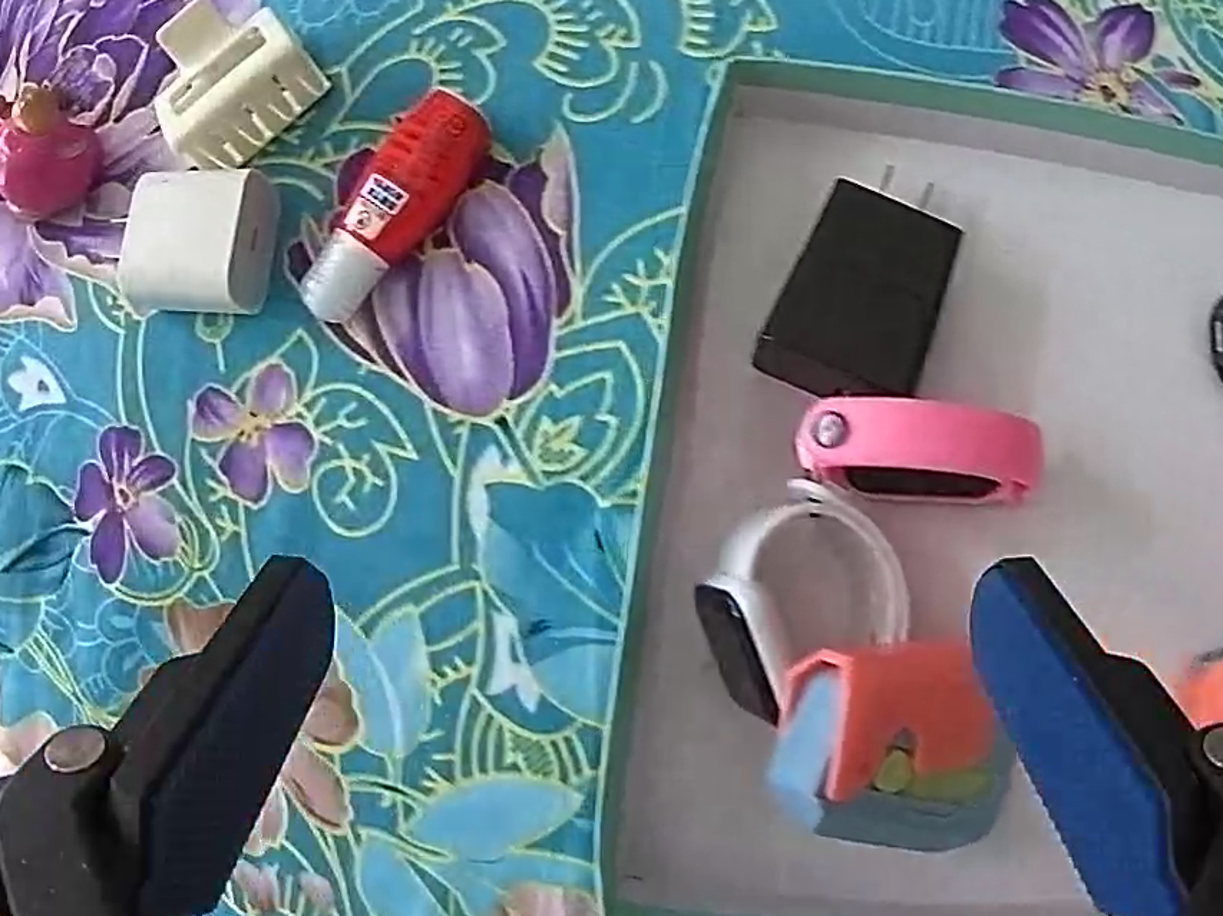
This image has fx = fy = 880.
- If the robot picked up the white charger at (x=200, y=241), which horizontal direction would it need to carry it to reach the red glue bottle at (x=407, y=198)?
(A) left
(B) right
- (B) right
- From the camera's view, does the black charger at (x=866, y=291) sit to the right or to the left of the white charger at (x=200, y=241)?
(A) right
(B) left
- (A) right
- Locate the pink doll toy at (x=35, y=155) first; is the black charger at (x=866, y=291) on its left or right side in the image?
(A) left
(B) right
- (B) right
